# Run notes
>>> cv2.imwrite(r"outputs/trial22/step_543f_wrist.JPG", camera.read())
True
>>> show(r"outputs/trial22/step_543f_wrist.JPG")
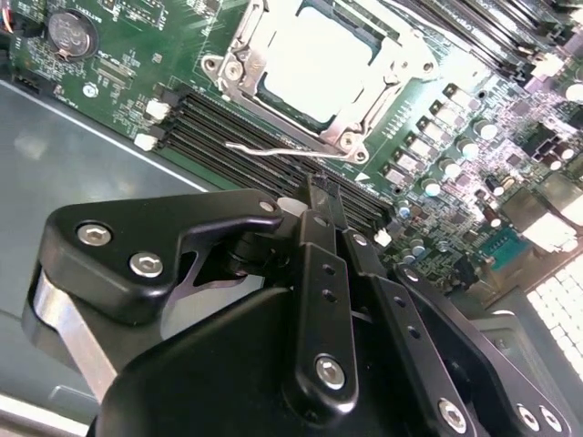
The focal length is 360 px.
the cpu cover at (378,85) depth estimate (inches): 7.0
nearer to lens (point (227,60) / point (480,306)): point (227,60)
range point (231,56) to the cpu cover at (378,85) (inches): 2.9
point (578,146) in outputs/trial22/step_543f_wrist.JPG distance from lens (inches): 7.5
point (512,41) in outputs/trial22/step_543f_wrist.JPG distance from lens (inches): 6.5
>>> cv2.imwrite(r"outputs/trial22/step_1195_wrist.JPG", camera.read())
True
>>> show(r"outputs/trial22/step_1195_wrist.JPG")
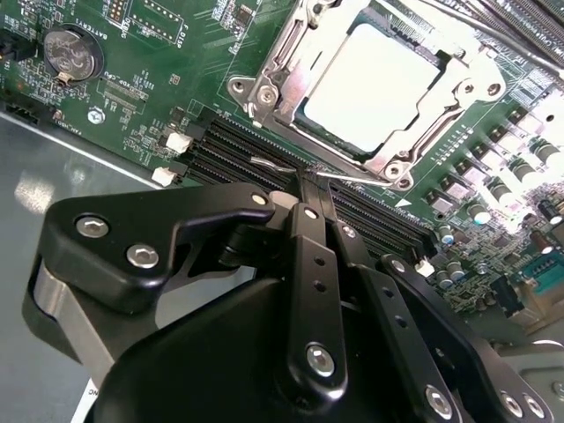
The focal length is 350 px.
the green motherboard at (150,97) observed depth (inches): 6.2
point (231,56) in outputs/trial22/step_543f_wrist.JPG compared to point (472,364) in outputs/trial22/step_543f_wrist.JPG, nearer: point (472,364) in outputs/trial22/step_543f_wrist.JPG
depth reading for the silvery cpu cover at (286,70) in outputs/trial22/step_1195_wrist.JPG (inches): 5.6
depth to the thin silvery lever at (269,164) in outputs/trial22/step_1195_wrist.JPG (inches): 6.7
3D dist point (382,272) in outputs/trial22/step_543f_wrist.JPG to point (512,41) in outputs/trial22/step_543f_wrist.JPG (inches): 5.2
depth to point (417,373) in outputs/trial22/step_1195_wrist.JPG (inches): 2.8
